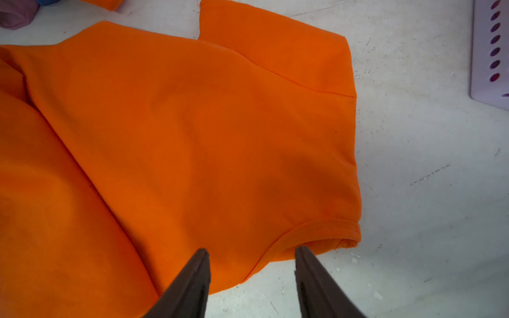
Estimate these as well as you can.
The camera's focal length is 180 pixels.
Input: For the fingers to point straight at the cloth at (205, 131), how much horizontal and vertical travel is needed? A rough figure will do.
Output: 4 cm left and 4 cm up should do it.
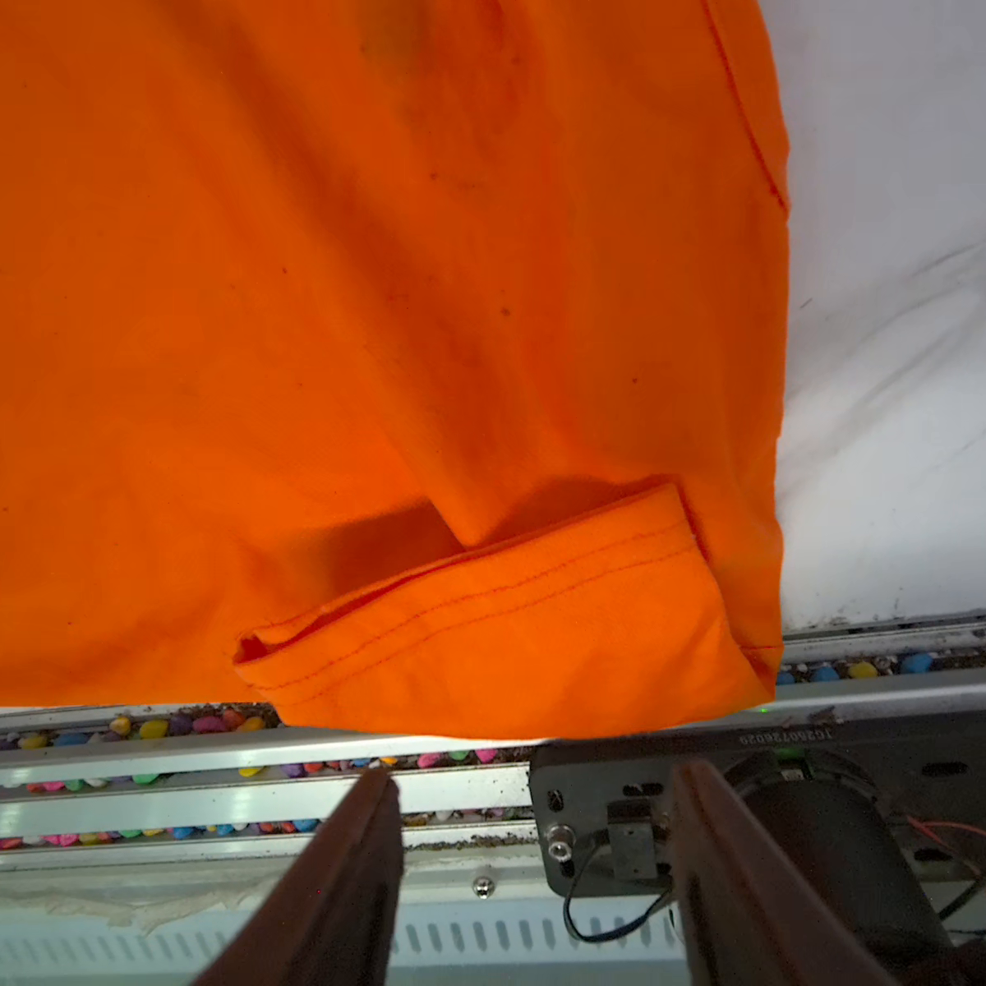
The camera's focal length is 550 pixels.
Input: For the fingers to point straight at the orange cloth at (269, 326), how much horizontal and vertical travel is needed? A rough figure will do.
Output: 8 cm left and 5 cm up should do it.
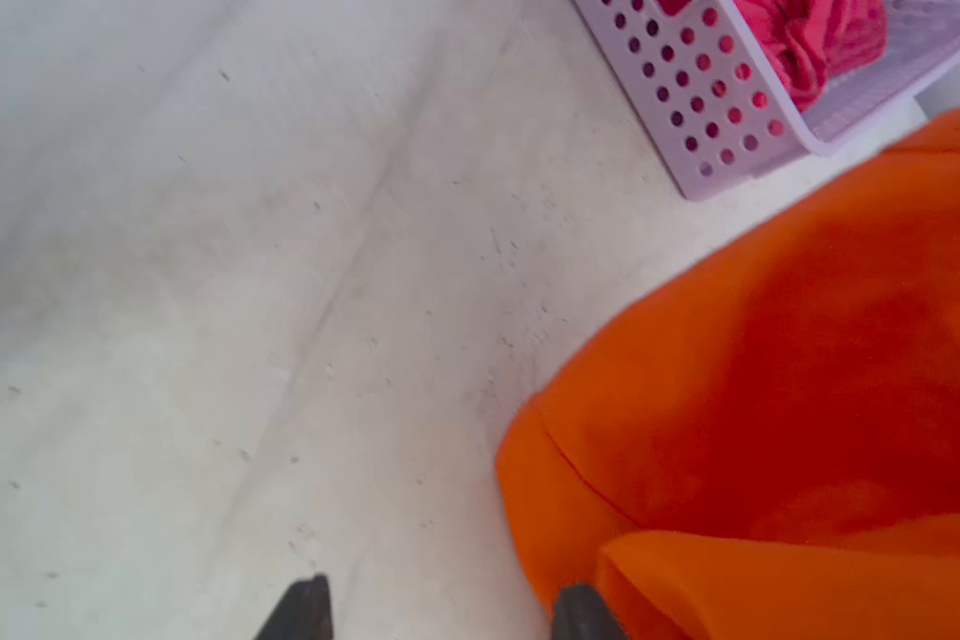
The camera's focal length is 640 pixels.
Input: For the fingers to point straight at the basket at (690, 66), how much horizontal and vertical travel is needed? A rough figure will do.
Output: 12 cm right and 2 cm up should do it.
